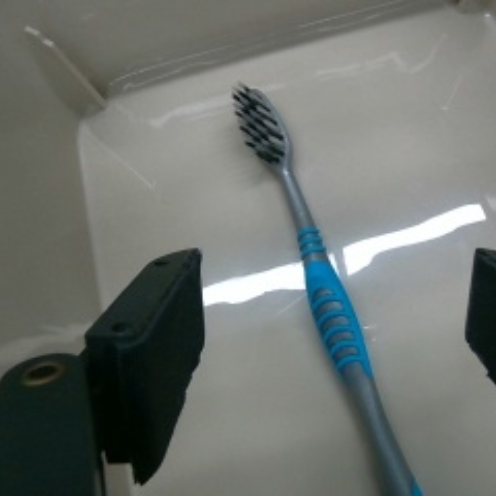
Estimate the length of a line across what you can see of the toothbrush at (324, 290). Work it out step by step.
True span ≈ 1.2 cm
Edge pixels: (308, 297), (342, 284)
Span in the image = √((342 − 308)² + (297 − 284)²) = 36 px
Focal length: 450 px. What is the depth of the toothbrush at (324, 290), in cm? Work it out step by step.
Depth = focal length × true span ÷ span in the image = 450 × 1.2 ÷ 36 = 15.0 cm
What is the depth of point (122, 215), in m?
0.167
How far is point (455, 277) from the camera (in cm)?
15.3
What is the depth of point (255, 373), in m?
0.149
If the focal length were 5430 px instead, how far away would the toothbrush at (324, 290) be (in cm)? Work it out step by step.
Depth = focal length × true span ÷ span in the image = 5430 × 1.2 ÷ 36 = 181.0 cm
